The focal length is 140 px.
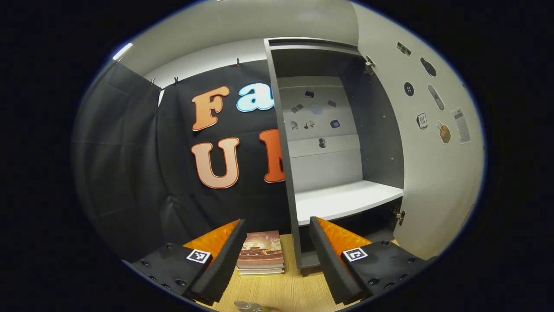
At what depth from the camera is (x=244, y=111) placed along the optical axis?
2.599 feet

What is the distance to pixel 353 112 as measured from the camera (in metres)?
0.572

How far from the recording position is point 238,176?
775 mm

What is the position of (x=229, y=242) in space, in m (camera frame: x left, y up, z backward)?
(0.040, -0.081, -0.091)

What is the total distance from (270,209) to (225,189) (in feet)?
0.984

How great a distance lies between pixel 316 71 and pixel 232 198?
3.026 feet

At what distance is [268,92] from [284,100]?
10.64 inches

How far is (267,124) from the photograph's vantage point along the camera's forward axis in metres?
0.786

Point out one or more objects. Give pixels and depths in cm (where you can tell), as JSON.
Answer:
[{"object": "wooden table", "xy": [294, 290]}, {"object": "grey cabinet", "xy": [381, 143], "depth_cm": 40.9}]

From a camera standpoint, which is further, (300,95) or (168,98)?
(168,98)

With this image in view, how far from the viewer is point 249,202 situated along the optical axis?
0.768 meters

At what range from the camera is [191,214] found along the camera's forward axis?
2.496 feet

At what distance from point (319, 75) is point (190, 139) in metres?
0.890

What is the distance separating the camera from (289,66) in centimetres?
48.6

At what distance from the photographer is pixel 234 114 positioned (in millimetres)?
789

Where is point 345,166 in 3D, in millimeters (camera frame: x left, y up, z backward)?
(-315, -47, -573)

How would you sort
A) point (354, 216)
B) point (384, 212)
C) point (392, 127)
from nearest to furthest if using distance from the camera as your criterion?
point (392, 127)
point (384, 212)
point (354, 216)

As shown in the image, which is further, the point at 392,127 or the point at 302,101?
the point at 302,101
